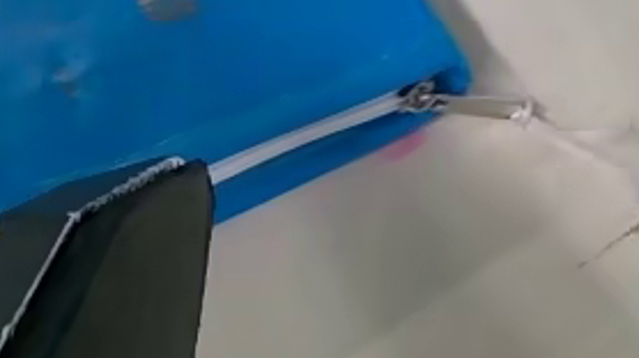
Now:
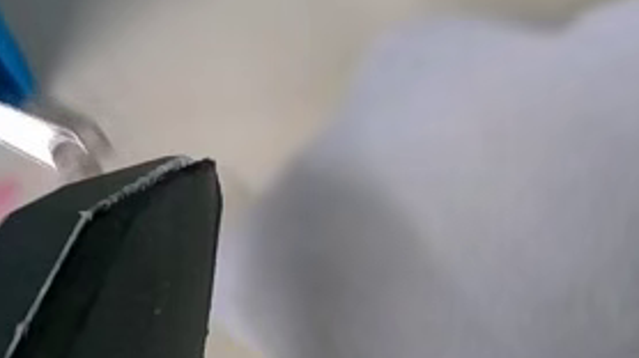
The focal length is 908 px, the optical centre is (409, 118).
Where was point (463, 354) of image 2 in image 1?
out of view
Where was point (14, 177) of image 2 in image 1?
[449, 121]
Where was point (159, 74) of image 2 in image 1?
[572, 52]
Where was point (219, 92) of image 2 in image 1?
[628, 72]
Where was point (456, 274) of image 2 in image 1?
out of view
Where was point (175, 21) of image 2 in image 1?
[581, 11]
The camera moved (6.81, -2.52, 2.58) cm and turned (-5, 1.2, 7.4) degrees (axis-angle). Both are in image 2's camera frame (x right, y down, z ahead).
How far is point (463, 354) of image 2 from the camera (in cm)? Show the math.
Match in image 1: out of view, so can't triangulate
Depth by eye ≈ 9.7 cm
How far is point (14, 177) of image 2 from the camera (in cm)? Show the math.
Match in image 1: (449, 121)
Lens distortion: small
Without the rotation = (449, 121) rotated by (5, -1.2, -7.4) degrees = (425, 38)
Disparity in x = 425 - 14 = 411 px
Pixels from centre = 425 - 409 = 16 px
Depth = (focal length × move right - pixels from centre × move ahead) / disparity = (908 × 6.81 - 16 × 2.58) / 411 = (6183.48 - 41.28) / 411 = 6142.2 / 411 = 14.9 cm
